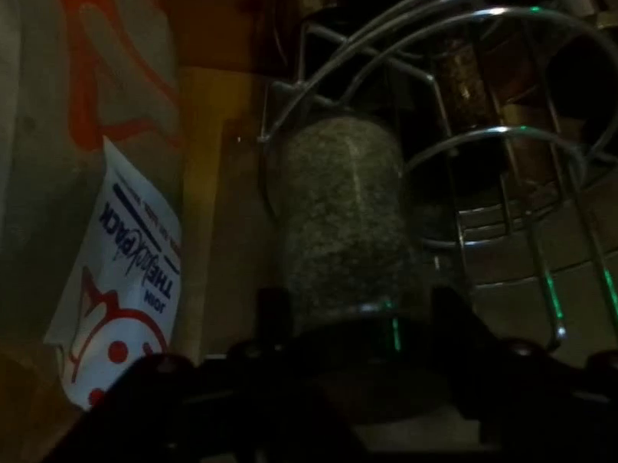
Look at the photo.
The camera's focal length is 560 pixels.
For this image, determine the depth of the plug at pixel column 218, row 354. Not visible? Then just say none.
none
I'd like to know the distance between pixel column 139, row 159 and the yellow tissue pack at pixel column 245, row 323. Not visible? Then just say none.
none
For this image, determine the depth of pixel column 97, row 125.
Around 18.8 centimetres.
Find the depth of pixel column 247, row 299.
Around 31.5 centimetres.
